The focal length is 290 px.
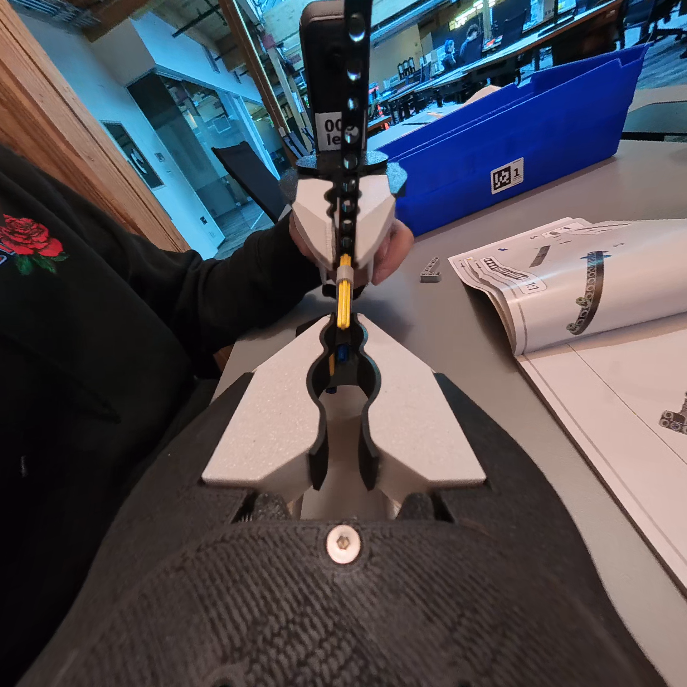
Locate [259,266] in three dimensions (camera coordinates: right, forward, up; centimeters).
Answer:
(-10.0, 34.5, 9.3)

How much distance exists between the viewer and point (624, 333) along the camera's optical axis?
18.0 cm

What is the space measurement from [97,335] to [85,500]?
0.141 m

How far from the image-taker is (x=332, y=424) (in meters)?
0.219

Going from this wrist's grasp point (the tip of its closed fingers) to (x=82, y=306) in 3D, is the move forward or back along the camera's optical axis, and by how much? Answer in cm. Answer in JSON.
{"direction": "forward", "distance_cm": 11.4}

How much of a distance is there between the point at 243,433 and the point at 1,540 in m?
0.243

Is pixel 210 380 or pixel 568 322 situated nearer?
pixel 568 322

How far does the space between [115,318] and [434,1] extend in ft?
24.657

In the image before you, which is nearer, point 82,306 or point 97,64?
point 82,306

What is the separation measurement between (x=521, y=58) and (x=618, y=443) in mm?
3676

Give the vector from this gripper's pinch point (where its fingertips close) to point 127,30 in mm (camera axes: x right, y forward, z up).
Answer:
(-2747, 3508, 3964)

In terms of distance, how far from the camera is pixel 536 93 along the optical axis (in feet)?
1.554

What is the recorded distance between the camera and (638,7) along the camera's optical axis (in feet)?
9.586

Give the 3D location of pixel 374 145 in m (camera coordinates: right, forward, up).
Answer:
(0.140, 1.323, 0.909)

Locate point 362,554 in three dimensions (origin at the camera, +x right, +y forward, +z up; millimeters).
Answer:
(3, 49, -36)

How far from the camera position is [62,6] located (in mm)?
3117

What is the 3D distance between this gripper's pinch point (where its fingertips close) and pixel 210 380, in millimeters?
271

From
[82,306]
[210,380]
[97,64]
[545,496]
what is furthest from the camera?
[97,64]

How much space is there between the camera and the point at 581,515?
4.99 inches

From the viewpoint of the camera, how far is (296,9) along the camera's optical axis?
482.7 centimetres

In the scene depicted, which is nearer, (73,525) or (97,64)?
(73,525)

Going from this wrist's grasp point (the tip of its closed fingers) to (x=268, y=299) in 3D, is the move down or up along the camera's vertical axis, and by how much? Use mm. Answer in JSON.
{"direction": "up", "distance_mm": 41}

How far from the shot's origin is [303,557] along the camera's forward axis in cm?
4.8

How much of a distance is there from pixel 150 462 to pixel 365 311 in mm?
259

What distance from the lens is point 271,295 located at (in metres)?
0.354

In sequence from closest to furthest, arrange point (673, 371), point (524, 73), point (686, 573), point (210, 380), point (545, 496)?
1. point (545, 496)
2. point (686, 573)
3. point (673, 371)
4. point (210, 380)
5. point (524, 73)

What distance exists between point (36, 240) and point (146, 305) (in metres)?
0.099
